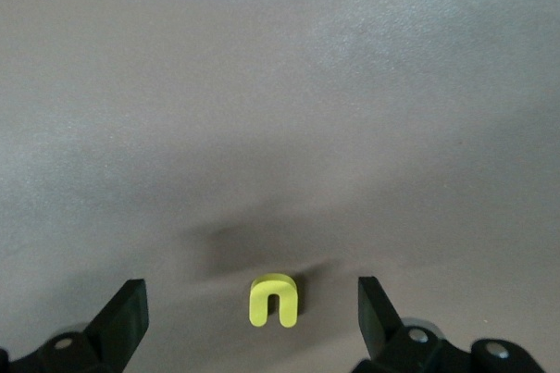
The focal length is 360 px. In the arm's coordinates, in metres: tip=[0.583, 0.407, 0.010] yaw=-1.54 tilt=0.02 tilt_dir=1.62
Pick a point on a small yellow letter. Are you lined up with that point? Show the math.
Small yellow letter: pixel (267, 285)
Going straight down, the gripper lands at: (255, 268)
Offset right in the picture ≈ 0.006 m
Offset up in the picture ≈ -0.005 m
Picture right, in the arm's axes = (cos(yaw), sin(yaw)) = (cos(-1.54), sin(-1.54)) = (0.031, -1.000)
Picture up, in the arm's axes = (-sin(yaw), cos(yaw)) = (1.000, 0.031)
Move = offset right · picture right + offset up · picture up = 0.006 · (0.031, -1.000) + (-0.005) · (1.000, 0.031) = (-0.005, -0.006) m
Target = tip + move = (0.583, 0.407) + (-0.005, -0.006) = (0.578, 0.401) m
Length of the move = √((-0.005)² + (-0.006)²) = 0.008 m
Lined up (within 0.02 m)? 0.008 < 0.02, so yes
